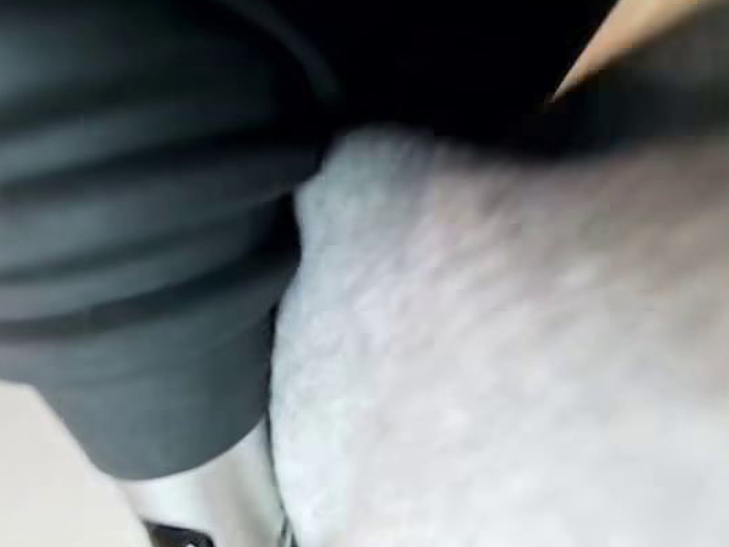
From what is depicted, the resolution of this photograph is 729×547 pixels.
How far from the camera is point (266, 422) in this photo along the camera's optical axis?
0.277ft

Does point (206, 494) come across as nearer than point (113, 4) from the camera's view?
No

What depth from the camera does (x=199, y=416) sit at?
0.08 metres

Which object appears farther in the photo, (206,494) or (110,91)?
(206,494)

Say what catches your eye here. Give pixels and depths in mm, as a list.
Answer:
- grey cushion (554,413): 74 mm

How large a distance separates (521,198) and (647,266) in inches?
1.08

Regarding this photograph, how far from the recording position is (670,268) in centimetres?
7.5

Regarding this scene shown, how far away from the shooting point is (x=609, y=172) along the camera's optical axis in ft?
0.21

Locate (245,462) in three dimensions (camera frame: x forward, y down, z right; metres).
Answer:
(0.084, 0.040, -0.025)

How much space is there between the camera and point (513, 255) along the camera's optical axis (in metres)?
0.08

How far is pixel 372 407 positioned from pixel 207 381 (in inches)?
1.32

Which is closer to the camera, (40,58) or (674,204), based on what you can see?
(40,58)

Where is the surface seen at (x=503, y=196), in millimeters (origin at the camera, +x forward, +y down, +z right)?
(73, -13, 23)

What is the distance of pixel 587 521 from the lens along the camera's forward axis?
64mm

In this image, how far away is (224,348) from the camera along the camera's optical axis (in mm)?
73

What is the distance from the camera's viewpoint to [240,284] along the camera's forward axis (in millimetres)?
71

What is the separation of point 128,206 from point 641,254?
9.0 cm
